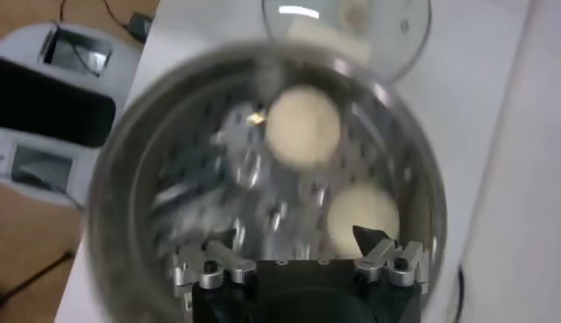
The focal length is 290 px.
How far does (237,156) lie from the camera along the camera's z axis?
0.301 metres

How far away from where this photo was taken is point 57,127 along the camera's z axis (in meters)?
0.799

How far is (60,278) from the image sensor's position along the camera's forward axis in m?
1.095

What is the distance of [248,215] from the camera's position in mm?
301

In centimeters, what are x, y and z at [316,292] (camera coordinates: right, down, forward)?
(1.6, 5.8, 13.4)

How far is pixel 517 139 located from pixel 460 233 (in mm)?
177

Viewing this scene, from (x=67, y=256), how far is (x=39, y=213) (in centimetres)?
19.4

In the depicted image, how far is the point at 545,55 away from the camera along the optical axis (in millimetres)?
449

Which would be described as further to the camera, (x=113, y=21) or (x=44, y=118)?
(x=113, y=21)

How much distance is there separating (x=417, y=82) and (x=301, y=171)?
29.9 cm

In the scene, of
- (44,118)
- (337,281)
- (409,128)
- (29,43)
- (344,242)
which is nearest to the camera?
(337,281)

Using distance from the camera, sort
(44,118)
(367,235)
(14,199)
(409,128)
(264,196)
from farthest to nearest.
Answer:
(14,199) > (44,118) > (264,196) > (409,128) > (367,235)

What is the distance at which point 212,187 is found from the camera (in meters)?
0.298

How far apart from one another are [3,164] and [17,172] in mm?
40

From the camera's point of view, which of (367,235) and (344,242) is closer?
(367,235)

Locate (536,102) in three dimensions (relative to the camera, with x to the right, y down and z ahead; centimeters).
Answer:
(39.3, -10.0, 44.2)

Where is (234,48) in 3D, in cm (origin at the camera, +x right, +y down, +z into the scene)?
(-3.8, -9.3, 22.8)

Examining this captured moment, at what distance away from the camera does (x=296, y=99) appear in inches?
10.84

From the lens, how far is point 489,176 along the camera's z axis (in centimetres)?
48.1

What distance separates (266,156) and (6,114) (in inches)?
29.62

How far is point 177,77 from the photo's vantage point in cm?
22.7

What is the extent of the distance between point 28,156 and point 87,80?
0.986 ft
